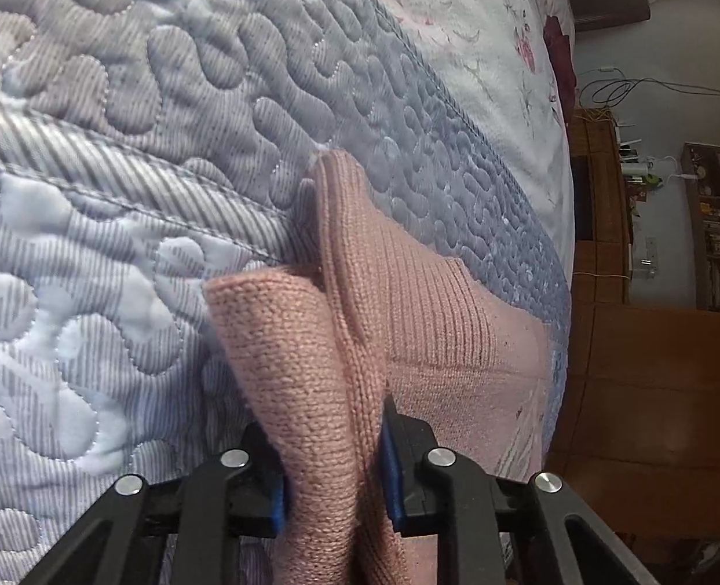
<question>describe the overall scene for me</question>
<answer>A pink ribbed knit garment lies on a quilted grey-blue striped bedspread, with black gripper fingers around part of it at the bottom of the view. A white floral fabric is at the far edge of the bed. Brown furniture with some small clutter and loose dark cables are in the background on the right.</answer>
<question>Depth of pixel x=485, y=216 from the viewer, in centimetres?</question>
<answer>29.8 cm</answer>
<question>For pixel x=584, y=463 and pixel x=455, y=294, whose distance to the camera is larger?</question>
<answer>Pixel x=584, y=463</answer>
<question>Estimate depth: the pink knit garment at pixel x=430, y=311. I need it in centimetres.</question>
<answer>16.9 cm</answer>
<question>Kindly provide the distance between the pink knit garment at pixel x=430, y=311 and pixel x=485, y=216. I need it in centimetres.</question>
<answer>16.9 cm</answer>
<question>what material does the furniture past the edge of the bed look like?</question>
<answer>Brown wood</answer>
